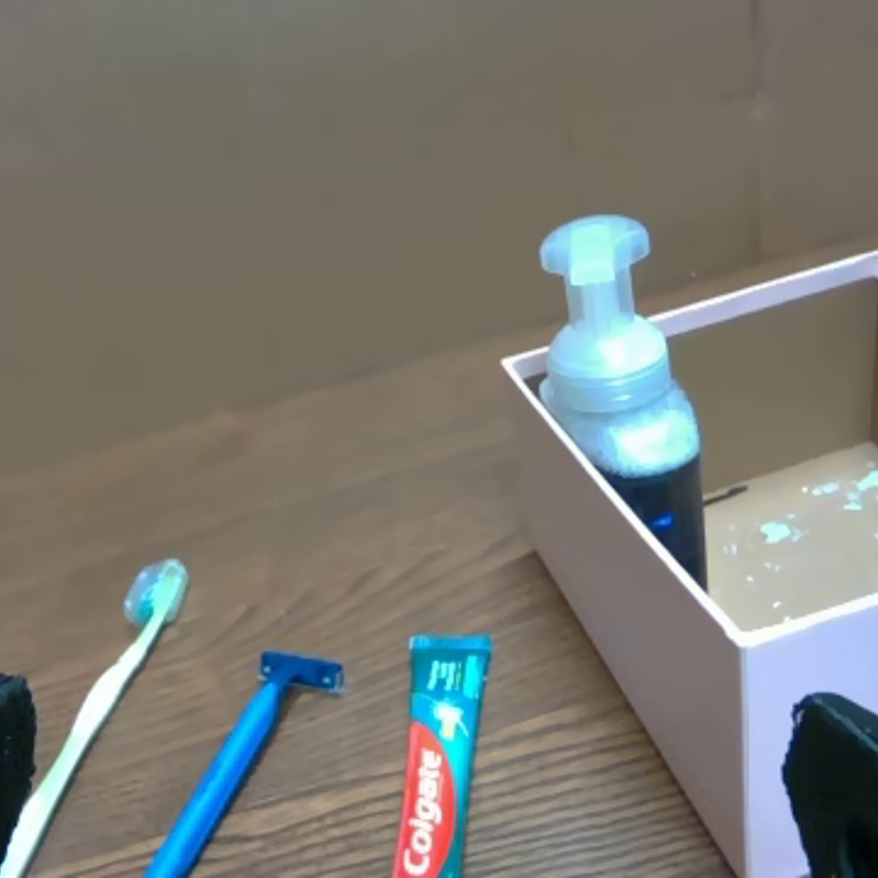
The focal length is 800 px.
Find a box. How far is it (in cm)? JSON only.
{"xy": [874, 367], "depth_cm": 38.4}
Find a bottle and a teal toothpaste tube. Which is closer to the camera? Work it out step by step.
Bottle: at (613, 398), depth ≈ 27.1 cm
Teal toothpaste tube: at (449, 659), depth ≈ 33.2 cm
Comparison: 27.1 < 33.2
Answer: bottle
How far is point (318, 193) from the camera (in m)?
0.55
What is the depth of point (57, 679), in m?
0.39
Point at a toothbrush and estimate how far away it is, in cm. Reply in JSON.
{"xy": [152, 601], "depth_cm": 41.0}
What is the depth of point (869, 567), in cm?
33.3
